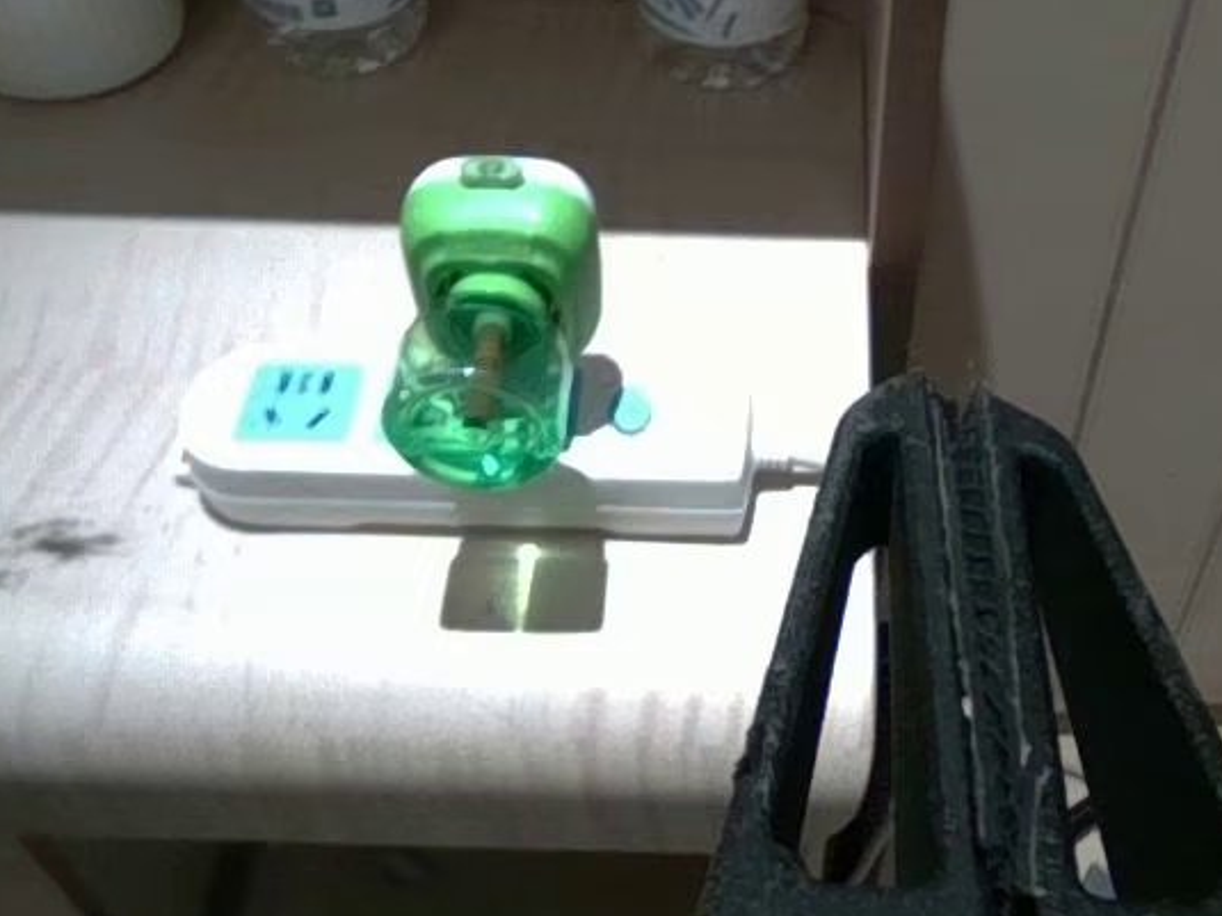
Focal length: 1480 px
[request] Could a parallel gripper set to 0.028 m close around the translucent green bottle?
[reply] no
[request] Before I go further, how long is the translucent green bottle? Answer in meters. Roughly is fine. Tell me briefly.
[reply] Estimated 0.08 m.
